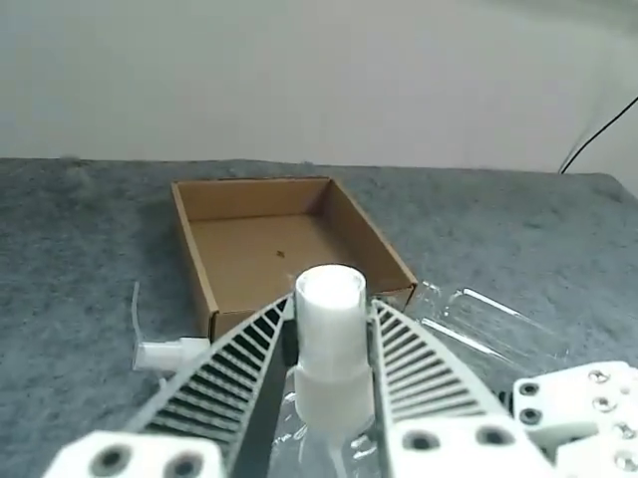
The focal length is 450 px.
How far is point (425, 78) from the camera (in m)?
0.574
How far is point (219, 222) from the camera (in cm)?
47.1
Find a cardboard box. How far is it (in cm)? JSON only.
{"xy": [253, 233], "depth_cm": 46.6}
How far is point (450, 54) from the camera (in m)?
0.561
